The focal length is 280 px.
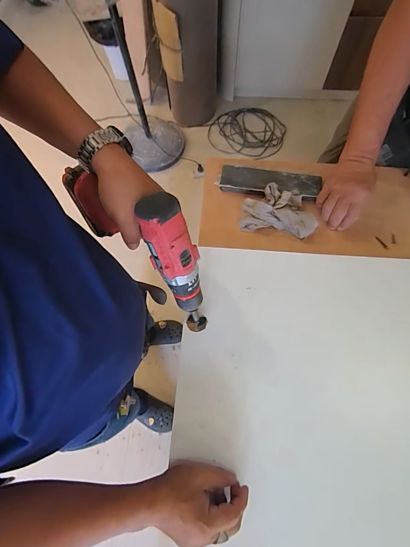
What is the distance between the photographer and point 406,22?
425 mm

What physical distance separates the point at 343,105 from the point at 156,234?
2.04m

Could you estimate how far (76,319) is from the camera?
26.4 centimetres

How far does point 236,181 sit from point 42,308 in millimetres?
481

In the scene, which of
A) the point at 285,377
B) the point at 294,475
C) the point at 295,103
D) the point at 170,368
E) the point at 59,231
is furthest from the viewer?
the point at 295,103

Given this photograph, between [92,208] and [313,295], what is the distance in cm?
42.2

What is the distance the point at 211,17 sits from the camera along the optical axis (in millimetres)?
1239

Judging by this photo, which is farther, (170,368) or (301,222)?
(170,368)

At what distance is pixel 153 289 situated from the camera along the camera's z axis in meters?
0.59

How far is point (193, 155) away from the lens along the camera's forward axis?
1576 mm

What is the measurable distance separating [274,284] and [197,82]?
141.0 cm

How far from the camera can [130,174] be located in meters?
0.33

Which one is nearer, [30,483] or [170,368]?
[30,483]

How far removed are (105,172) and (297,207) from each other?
0.41 metres

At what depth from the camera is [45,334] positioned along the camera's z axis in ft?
0.79

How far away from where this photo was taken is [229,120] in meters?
1.76

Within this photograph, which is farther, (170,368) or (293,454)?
(170,368)

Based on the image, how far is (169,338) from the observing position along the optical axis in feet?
3.96

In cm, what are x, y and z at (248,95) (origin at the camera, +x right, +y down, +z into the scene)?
(28.1, -115.9, 182.9)

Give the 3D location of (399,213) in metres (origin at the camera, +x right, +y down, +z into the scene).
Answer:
(0.412, -0.128, 0.595)

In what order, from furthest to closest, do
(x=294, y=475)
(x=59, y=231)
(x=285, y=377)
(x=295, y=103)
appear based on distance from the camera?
(x=295, y=103) → (x=285, y=377) → (x=294, y=475) → (x=59, y=231)

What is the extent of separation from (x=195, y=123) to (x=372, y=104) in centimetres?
144.8

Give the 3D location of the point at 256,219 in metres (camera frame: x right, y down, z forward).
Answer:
(0.104, -0.108, 0.564)
